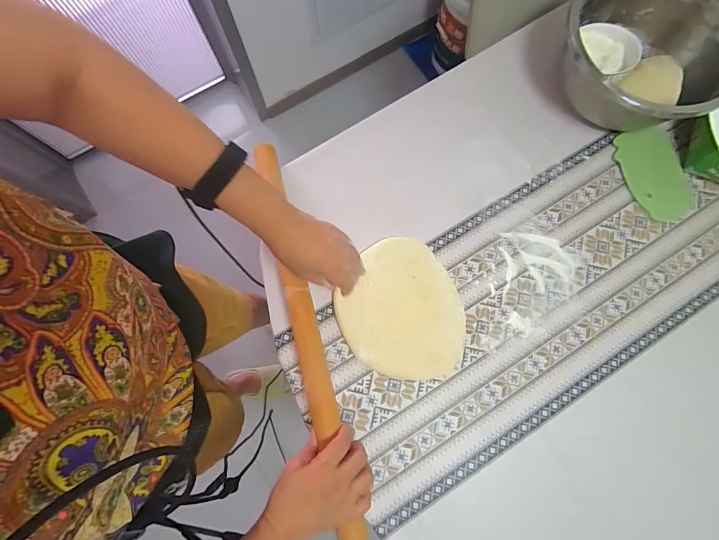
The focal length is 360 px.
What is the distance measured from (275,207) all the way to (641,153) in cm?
59.2

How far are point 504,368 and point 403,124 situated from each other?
405 millimetres

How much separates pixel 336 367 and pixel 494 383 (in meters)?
0.22

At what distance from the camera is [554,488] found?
63.5 centimetres

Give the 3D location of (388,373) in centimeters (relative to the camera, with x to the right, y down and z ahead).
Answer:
(4.0, 14.4, 49.9)

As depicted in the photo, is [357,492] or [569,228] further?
[569,228]

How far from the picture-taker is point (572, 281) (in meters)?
0.53

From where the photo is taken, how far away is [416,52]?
1.54 metres

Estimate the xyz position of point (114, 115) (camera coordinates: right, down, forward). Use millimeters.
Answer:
(-185, -116, 270)

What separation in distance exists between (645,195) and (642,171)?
0.04 m

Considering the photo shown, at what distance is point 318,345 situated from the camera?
0.46 meters

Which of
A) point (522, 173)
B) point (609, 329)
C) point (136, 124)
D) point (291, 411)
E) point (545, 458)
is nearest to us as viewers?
point (136, 124)

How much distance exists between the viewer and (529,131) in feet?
1.90

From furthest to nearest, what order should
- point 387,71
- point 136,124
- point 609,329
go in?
point 387,71 → point 609,329 → point 136,124

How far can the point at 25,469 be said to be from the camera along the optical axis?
18.9 cm

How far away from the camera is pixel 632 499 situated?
569mm

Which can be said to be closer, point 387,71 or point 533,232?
point 533,232

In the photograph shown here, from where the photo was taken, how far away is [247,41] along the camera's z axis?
4.316 ft

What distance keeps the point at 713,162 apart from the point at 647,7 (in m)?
0.27

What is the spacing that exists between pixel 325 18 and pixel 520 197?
1.14 meters

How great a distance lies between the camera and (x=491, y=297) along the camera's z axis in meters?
0.53

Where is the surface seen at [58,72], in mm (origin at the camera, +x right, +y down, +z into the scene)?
(-203, -133, 242)
